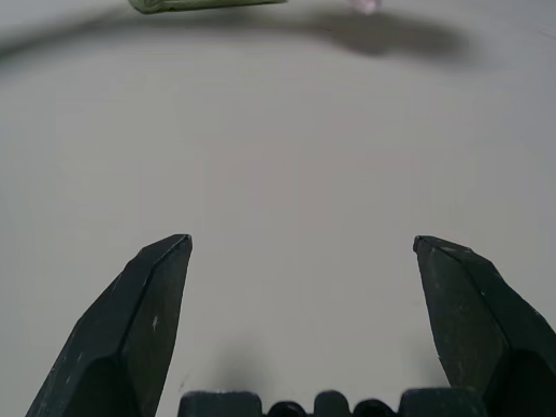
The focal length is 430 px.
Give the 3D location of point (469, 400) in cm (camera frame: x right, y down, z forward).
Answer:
(2.8, 2.8, 6.3)

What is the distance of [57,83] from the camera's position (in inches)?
12.07

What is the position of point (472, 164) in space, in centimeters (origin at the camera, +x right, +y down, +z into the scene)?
(11.7, -2.6, 26.1)

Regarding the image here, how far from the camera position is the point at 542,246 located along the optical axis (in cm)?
21.3

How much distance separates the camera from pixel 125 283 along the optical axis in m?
0.092

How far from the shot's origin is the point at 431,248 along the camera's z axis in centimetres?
11.5

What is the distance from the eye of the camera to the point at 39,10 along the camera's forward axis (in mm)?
421

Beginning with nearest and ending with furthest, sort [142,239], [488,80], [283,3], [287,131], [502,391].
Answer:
[502,391] < [142,239] < [287,131] < [488,80] < [283,3]

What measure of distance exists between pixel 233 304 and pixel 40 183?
0.429 ft

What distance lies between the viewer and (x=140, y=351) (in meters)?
0.084

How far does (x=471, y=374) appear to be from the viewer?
0.090 m

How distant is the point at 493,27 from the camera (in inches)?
18.08

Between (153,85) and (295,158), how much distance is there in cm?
13.4

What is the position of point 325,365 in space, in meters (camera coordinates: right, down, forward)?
(0.017, 0.058, 0.157)

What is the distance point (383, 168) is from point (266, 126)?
80 mm

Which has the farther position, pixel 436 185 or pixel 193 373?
pixel 436 185

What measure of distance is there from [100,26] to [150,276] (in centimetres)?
38.5

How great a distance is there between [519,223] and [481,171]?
44mm

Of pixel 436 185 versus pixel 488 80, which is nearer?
pixel 436 185

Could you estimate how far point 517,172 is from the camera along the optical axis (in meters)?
0.258

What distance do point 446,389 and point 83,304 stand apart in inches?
5.80

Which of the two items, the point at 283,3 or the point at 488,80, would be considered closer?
the point at 488,80

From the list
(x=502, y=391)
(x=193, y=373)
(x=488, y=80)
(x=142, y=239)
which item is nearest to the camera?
(x=502, y=391)
